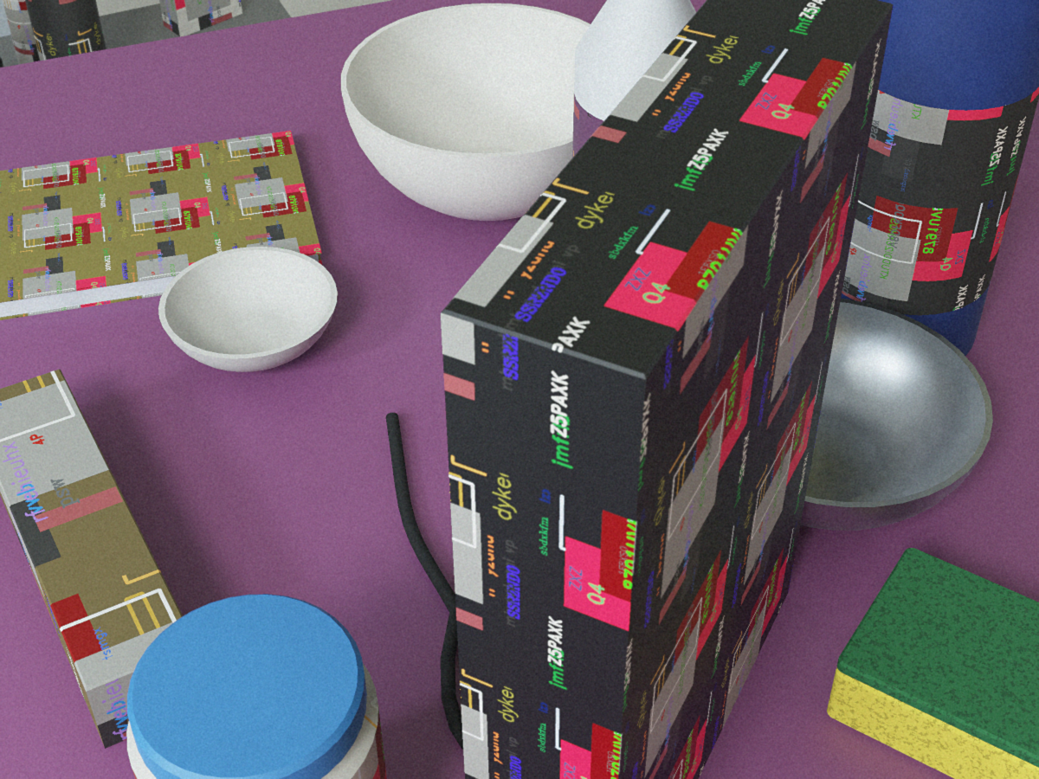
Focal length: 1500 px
Q: The bowl at (467, 105) further away than the box at (80, 544)?
A: yes
Q: How far from the surface at (79, 460) is the box at (80, 544)? No need to be exact. Tell me briefly.
A: Best guess: 51 millimetres.
Q: What's the range from the camera to the surface at (79, 460)? No need to be exact. Tell me briefly.
A: 660 millimetres from the camera.
